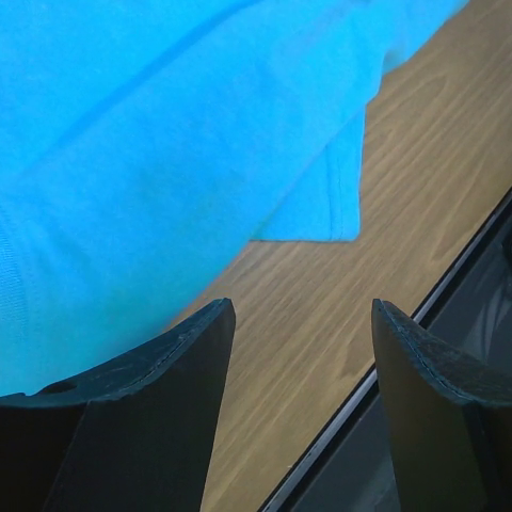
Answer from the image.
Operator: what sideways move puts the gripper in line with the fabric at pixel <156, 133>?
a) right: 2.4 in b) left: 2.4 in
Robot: b
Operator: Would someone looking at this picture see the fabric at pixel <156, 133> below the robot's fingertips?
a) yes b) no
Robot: b
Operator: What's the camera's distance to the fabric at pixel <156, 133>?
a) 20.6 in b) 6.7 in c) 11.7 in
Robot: b
